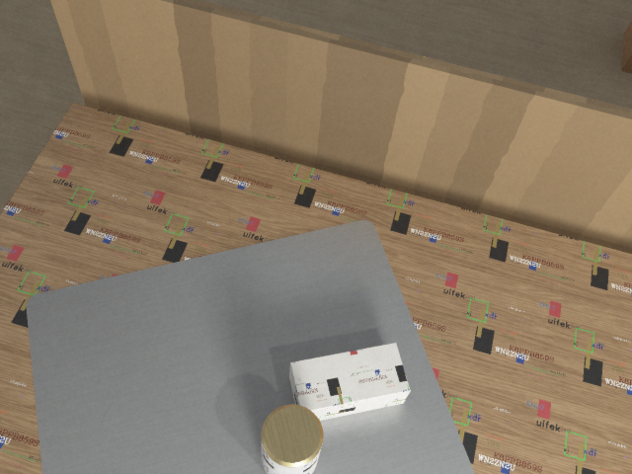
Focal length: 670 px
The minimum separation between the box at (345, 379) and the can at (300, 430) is 0.006 m.
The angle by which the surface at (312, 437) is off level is 0 deg.
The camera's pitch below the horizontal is 59 deg.
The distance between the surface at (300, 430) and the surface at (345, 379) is 0.115 m.
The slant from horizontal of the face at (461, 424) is 1 deg.
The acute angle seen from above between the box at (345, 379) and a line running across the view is 13 deg.
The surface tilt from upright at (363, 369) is 90 deg.
